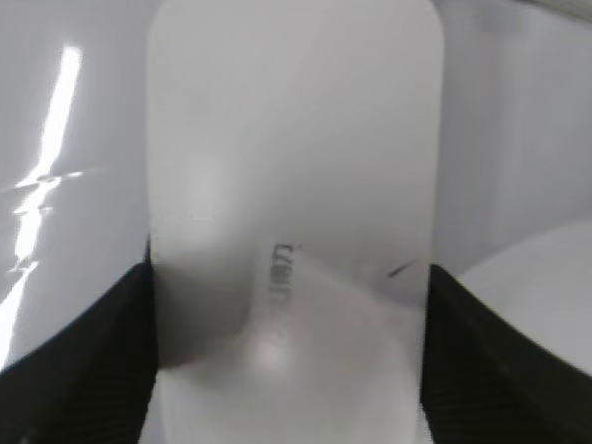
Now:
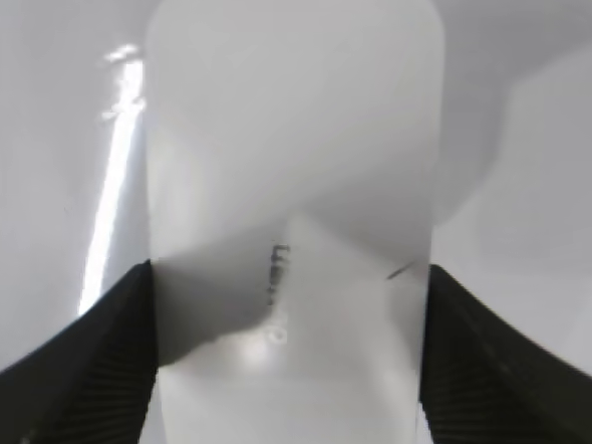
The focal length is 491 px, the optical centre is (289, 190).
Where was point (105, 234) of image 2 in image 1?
hidden
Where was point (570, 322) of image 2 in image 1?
out of view
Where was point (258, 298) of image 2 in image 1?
moved
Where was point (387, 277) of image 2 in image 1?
moved
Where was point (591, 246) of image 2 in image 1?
out of view
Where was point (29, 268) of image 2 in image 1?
out of view
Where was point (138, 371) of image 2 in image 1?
on the gripper
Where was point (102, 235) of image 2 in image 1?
hidden
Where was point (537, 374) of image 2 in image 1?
on the gripper
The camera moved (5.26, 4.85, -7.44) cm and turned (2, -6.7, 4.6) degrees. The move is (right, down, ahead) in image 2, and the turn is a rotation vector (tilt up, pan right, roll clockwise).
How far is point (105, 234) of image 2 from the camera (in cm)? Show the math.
Match in image 1: hidden, so can't triangulate
Depth by eye ≈ 22.9 cm
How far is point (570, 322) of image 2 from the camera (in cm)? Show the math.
Match in image 1: out of view, so can't triangulate
Depth by eye ≈ 18.5 cm
